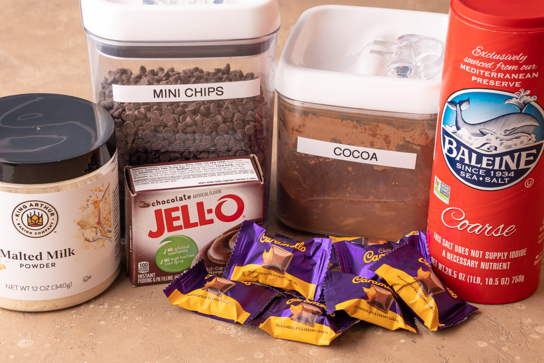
From the image, the width of the square clear container @ (356, 123) is estimated at 0.11 meters.
From where the picture was taken, the white flip-top lid @ (349, 61) is about 0.69 meters away.
Regardless of how they appear in the image, the bigger of the chocolate chip pile and the purple candy wrapper @ (218, 296) is the chocolate chip pile.
Along its longest axis, the white flip-top lid @ (349, 61) measures 0.11 meters.
